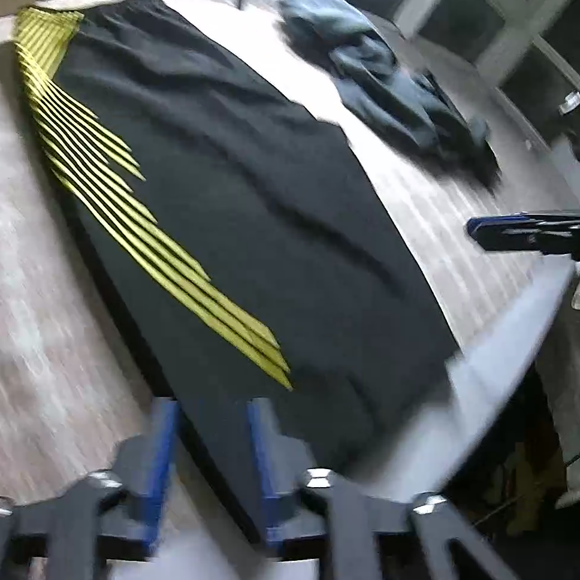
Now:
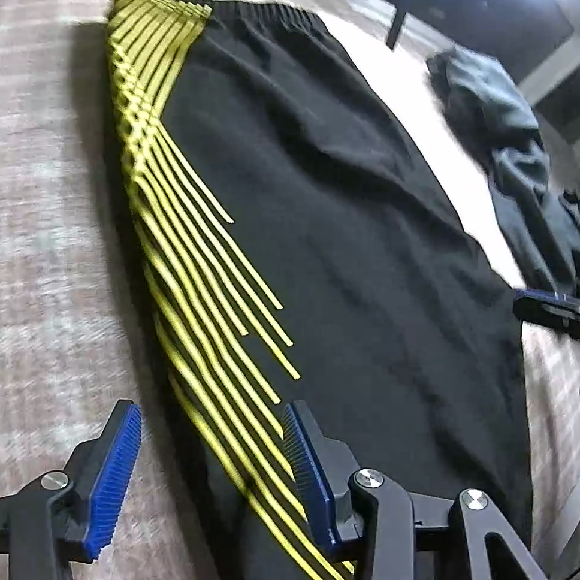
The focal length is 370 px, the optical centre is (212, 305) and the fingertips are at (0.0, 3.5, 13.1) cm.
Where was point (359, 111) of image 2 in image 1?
[187, 46]
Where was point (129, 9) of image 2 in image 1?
[27, 28]
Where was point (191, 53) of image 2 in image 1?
[71, 43]
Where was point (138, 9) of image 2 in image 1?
[29, 23]
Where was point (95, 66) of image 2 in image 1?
[10, 66]
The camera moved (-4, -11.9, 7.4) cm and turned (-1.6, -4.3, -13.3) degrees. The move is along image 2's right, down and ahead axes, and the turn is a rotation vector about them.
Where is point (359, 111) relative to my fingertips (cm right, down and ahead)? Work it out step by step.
Match in image 1: (187, 46)
Lens distortion: too large to triangulate
Estimated depth ≈ 21.6 cm
Right of the camera ≈ 10.3 cm
Down from the camera ≈ -13.5 cm
From the fingertips = (right, down, depth) - fingertips = (10.3, -13.5, 21.6) - (0.0, 3.5, 13.1) = (10.3, -17.0, 8.5) cm
Is that point where the fingertips would close? no
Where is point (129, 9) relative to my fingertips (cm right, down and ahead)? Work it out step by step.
Match in image 1: (27, 28)
Lens distortion: too large to triangulate
Estimated depth ≈ 18.5 cm
Right of the camera ≈ -5.6 cm
Down from the camera ≈ -20.0 cm
From the fingertips = (right, down, depth) - fingertips = (-5.6, -20.0, 18.5) - (0.0, 3.5, 13.1) = (-5.6, -23.5, 5.4) cm
Is that point where the fingertips would close? no
